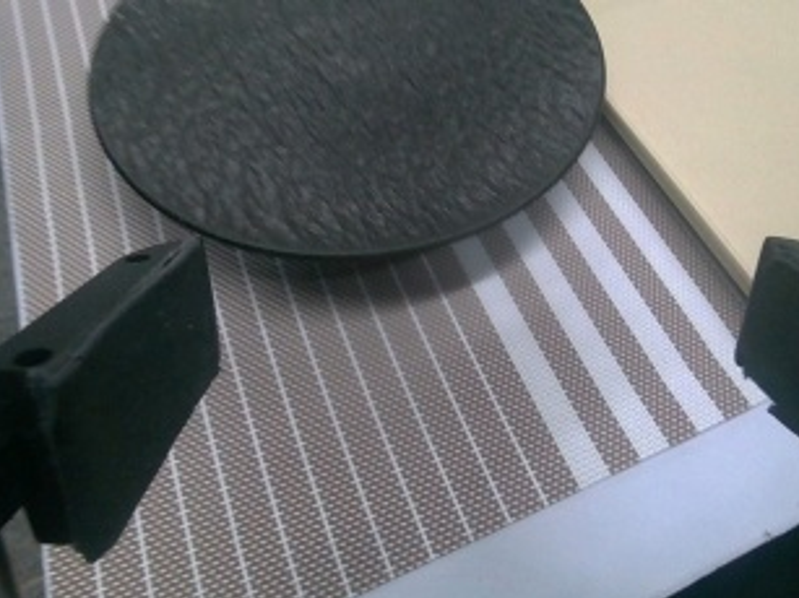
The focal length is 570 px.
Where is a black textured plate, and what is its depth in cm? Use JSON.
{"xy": [334, 128], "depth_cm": 22.9}
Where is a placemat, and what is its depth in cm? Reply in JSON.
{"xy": [451, 380], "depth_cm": 19.2}
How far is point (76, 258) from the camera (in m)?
0.206
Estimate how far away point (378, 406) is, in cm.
18.7
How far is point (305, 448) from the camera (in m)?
0.180
